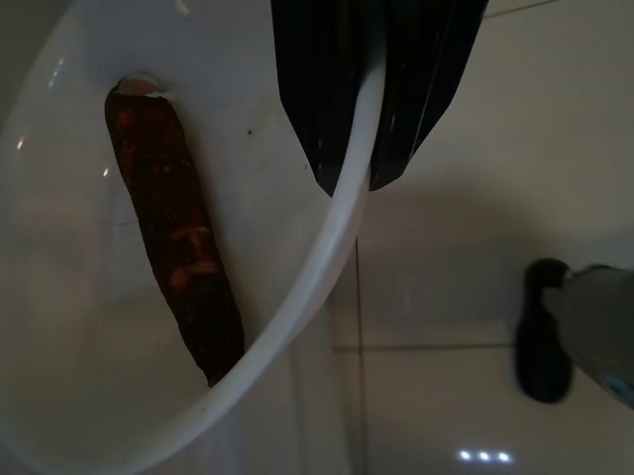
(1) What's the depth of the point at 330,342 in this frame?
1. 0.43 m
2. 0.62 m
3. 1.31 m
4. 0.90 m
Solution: 2. 0.62 m
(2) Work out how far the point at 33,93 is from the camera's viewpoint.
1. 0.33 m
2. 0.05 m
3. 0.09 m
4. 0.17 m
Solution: 4. 0.17 m
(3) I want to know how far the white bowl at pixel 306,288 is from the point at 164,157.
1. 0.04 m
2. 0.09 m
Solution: 2. 0.09 m
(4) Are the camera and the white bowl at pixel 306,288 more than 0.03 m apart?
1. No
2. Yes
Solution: 2. Yes
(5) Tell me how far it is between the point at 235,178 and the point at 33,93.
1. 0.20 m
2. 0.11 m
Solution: 2. 0.11 m
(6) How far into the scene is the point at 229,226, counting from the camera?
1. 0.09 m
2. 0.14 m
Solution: 2. 0.14 m
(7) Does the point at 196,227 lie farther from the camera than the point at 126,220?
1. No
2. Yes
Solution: 1. No
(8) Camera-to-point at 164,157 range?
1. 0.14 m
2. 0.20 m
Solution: 1. 0.14 m
